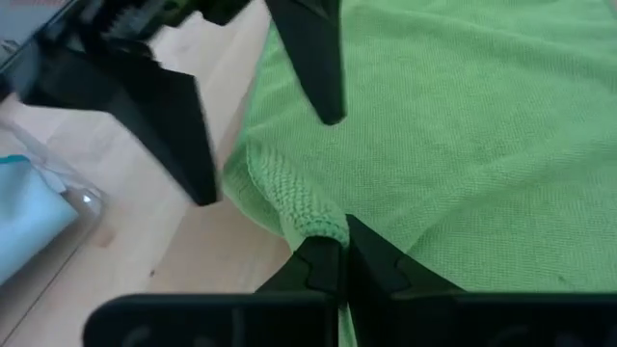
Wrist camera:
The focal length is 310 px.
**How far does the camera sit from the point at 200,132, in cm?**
Approximately 14.4cm.

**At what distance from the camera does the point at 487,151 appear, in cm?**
20.4cm or so.

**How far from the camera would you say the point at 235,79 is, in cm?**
Roughly 29.4cm.

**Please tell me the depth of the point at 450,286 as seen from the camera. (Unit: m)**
Somewhere near 0.060m.

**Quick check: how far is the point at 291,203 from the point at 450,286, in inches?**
Around 2.5in, point to point.

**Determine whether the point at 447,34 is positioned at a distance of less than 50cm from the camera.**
Yep.

